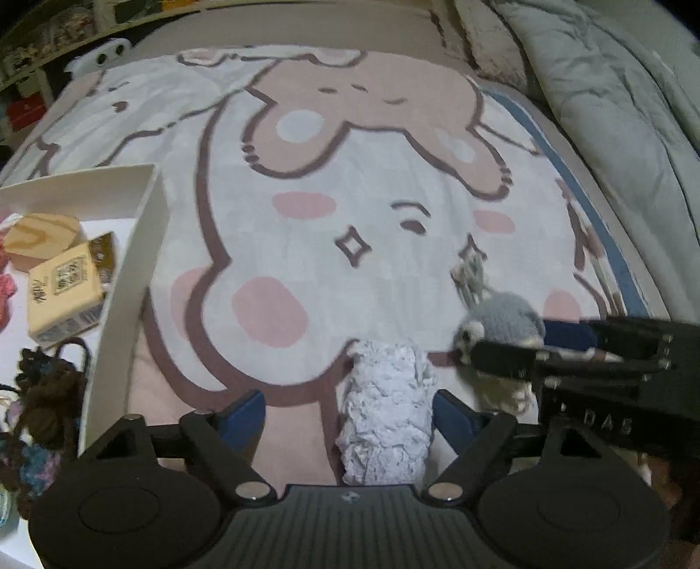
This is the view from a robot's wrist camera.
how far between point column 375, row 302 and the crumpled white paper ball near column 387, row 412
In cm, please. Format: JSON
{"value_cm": 8.8}
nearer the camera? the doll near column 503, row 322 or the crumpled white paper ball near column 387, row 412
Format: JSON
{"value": "crumpled white paper ball"}
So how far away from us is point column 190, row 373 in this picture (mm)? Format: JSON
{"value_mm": 161}
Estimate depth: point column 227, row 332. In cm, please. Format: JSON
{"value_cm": 17.6}
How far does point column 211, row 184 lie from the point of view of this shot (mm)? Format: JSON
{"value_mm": 230}
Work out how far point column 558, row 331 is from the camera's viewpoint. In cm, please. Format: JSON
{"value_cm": 17.5}
